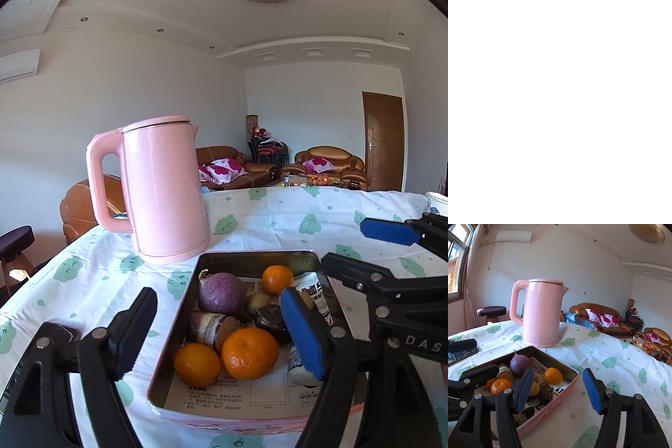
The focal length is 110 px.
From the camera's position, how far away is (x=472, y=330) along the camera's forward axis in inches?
12.86

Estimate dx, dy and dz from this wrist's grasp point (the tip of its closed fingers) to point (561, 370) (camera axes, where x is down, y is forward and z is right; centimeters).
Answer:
(3.3, 10.4, 0.5)

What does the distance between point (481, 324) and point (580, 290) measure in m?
2.619

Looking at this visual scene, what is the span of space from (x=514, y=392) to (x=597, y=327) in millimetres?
2188

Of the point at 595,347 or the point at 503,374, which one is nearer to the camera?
the point at 503,374

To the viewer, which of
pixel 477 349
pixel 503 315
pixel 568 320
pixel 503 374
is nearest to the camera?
pixel 503 374

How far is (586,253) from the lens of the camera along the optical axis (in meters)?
2.252

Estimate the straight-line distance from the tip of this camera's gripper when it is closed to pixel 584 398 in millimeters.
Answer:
119

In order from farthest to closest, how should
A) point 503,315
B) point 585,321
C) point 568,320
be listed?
point 503,315 → point 585,321 → point 568,320

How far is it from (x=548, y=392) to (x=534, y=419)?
62 millimetres

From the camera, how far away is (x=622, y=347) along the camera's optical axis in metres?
0.352

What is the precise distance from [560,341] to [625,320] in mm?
4144

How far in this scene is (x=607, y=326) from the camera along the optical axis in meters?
2.443

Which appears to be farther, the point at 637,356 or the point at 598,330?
the point at 598,330

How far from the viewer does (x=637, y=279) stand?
3121 millimetres

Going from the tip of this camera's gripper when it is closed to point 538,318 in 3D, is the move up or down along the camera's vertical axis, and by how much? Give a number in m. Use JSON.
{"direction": "up", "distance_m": 0.102}

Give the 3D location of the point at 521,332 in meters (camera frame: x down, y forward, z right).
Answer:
(-0.014, 0.438, -0.166)

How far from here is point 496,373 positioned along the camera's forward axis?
111mm

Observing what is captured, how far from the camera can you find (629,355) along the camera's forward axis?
328 mm

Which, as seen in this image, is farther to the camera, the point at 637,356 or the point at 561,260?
the point at 561,260

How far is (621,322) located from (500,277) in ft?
12.329

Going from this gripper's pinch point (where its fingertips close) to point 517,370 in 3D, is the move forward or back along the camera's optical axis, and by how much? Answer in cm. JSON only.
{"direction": "forward", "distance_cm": 6.4}

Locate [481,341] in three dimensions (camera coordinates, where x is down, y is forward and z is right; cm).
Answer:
(1.7, 31.2, -28.8)

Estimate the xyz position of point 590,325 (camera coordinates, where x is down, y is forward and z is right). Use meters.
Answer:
(-0.152, 1.551, 0.453)

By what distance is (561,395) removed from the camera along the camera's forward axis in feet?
0.492

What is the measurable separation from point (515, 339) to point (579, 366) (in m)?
0.251

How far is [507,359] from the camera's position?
0.215m
